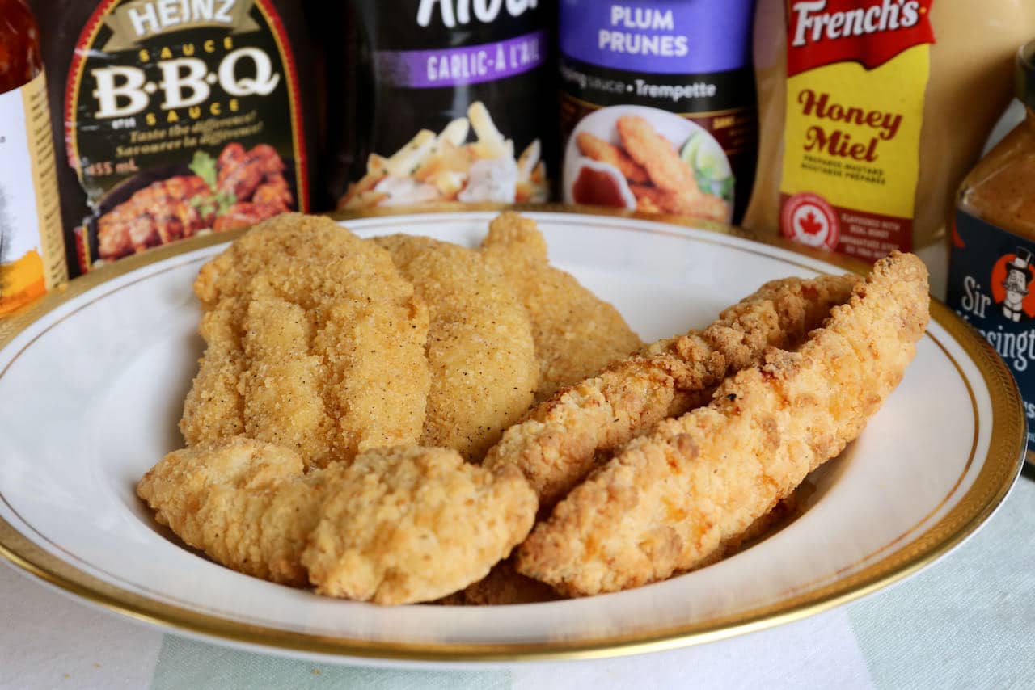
| the yellow mustard label @ (x=853, y=154) depth (from camera) | 489 millimetres |
| the yellow mustard label @ (x=853, y=154) real width | 41 millimetres |
